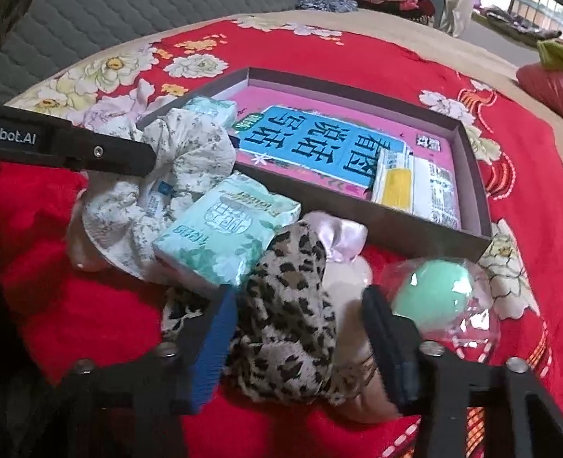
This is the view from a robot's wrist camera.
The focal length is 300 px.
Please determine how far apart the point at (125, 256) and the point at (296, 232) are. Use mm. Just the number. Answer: 101
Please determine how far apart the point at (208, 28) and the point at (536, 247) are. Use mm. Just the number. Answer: 741
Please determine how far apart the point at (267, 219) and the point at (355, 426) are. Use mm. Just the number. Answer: 116
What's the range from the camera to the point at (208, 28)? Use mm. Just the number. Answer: 569
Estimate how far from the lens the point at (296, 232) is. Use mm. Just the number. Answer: 119
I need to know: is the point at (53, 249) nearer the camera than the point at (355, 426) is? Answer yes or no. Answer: no
